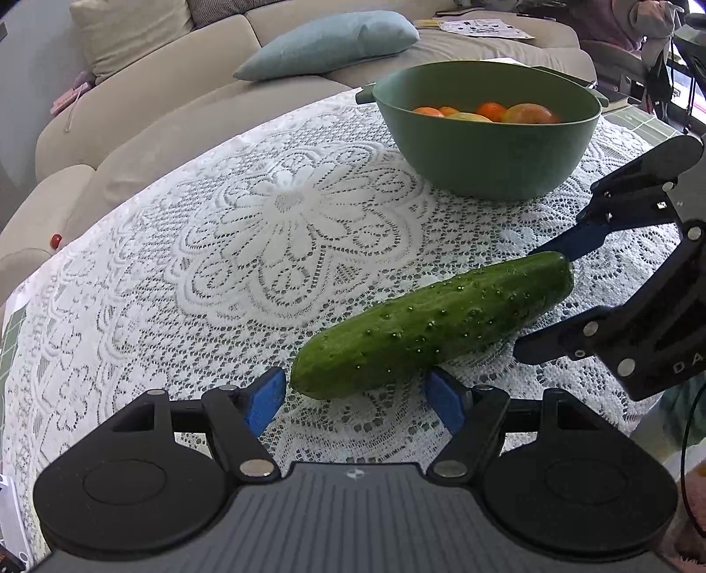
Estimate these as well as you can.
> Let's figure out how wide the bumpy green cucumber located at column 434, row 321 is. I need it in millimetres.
38 millimetres
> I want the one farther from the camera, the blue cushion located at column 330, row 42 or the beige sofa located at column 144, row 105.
the beige sofa
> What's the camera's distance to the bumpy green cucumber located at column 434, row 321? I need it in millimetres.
143 millimetres
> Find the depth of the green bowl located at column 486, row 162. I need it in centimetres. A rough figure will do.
19 centimetres
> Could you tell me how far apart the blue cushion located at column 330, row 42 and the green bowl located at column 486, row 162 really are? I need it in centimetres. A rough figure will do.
66 centimetres
